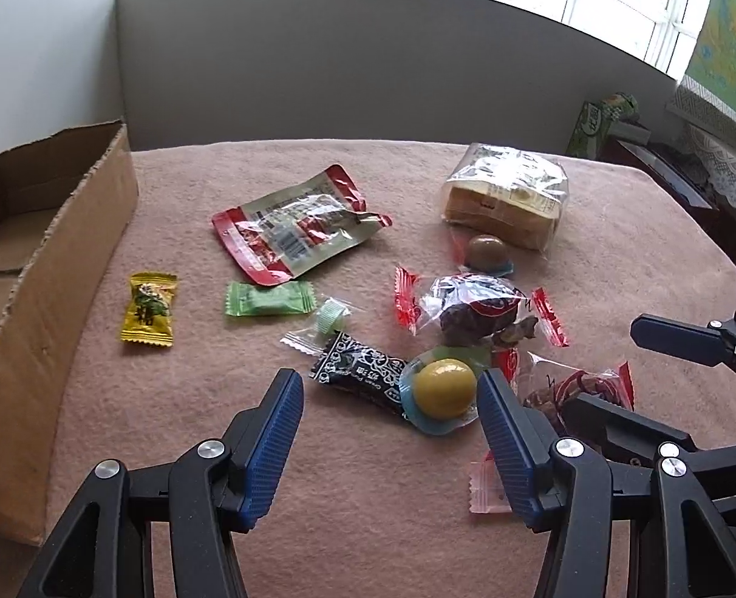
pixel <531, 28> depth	24 inches
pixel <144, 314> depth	7 inches
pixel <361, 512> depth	5 inches
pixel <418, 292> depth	8 inches
